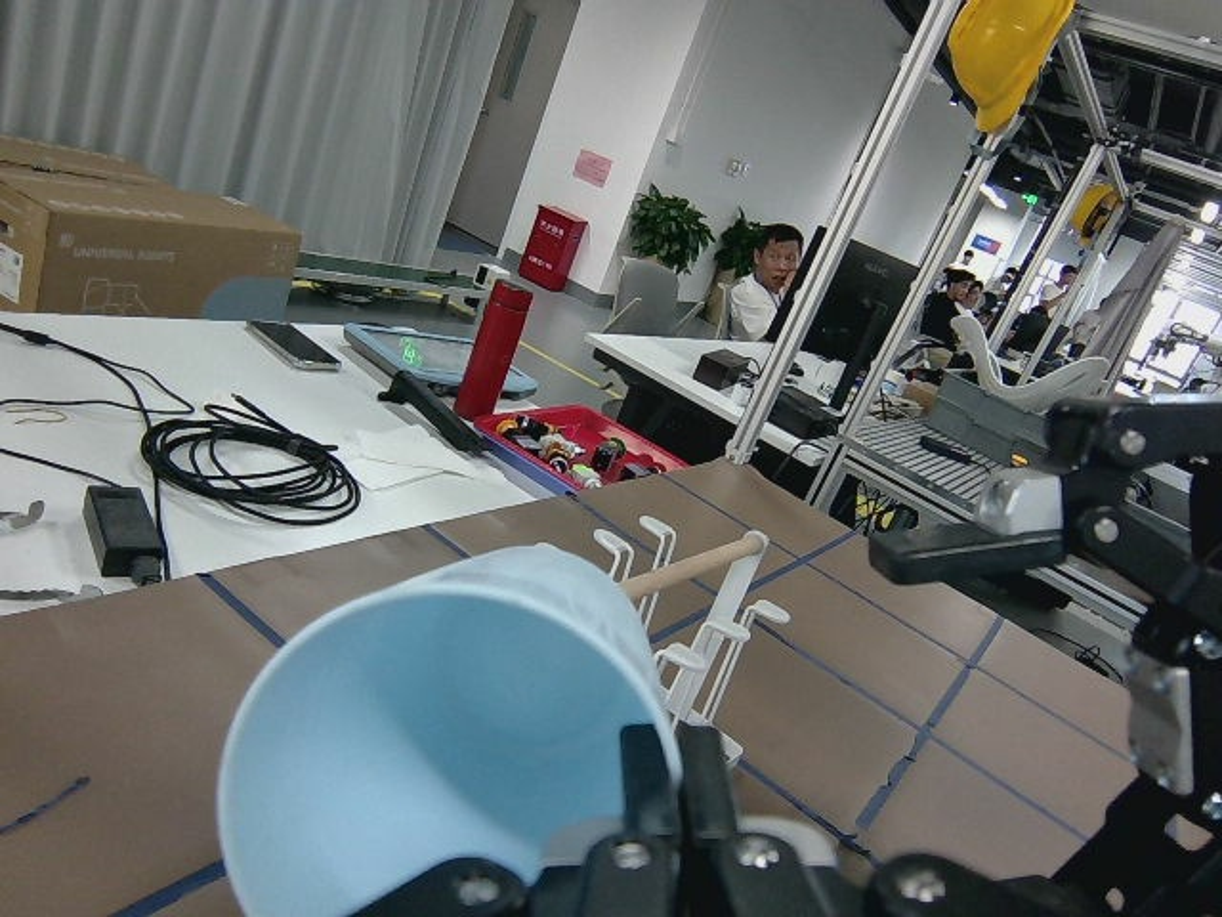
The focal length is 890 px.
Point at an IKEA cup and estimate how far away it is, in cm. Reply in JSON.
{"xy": [440, 721], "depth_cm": 20.8}
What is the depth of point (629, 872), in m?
0.110
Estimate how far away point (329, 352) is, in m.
1.412
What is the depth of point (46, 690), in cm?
51.8
